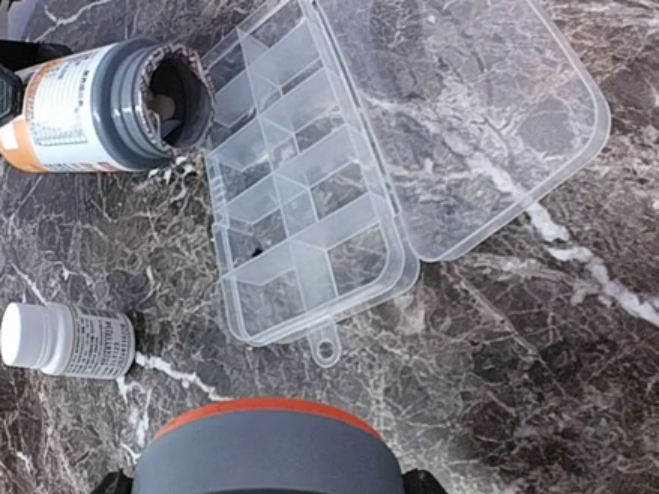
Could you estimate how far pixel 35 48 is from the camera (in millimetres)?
248

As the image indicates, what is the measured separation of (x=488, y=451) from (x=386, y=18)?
149 mm

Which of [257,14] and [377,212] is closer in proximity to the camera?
[377,212]

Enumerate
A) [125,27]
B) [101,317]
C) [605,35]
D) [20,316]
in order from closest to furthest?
1. [605,35]
2. [20,316]
3. [101,317]
4. [125,27]

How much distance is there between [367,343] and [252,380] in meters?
0.050

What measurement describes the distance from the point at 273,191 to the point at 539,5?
11.6 centimetres

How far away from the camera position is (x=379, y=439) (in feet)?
0.276

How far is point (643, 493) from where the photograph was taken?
102 mm

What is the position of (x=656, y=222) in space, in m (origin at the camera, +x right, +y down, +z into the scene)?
(0.084, -0.006, 0.114)

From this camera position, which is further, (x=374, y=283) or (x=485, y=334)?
(x=374, y=283)

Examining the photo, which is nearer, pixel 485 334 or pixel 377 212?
pixel 485 334

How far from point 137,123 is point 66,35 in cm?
31.1

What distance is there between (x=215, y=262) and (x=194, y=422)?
0.133 meters

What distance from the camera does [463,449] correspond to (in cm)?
13.3

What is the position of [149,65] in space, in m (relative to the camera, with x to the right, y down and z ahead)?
(-0.062, -0.064, 0.164)

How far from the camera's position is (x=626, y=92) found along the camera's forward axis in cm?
12.3

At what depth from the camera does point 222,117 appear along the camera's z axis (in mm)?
222

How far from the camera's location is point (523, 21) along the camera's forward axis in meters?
0.145

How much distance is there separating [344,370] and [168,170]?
0.138 metres

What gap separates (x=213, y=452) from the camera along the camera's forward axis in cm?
7.2

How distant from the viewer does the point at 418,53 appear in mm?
167

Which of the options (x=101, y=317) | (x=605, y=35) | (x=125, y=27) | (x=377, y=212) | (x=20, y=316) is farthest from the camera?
(x=125, y=27)

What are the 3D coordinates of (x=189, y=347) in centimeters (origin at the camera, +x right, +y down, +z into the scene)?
(-5.8, 4.2, 20.6)
